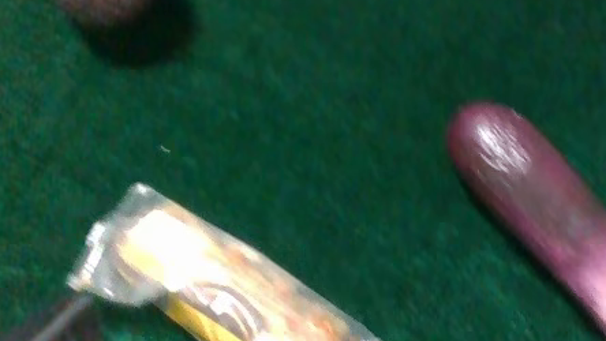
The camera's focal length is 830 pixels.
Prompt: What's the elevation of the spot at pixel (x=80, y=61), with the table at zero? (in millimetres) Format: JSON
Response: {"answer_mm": 0}

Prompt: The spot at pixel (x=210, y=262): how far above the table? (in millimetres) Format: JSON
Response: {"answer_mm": 30}

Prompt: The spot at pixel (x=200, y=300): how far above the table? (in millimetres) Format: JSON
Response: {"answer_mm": 31}

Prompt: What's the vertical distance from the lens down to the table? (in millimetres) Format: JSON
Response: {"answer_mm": 383}

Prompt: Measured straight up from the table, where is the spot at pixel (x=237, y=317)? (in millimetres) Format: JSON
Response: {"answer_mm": 32}

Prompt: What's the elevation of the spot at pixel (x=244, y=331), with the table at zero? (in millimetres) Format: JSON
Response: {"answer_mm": 32}

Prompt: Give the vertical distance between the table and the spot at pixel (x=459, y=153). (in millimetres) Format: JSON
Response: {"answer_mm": 26}

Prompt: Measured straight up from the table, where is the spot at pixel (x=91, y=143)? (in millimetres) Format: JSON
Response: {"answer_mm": 0}

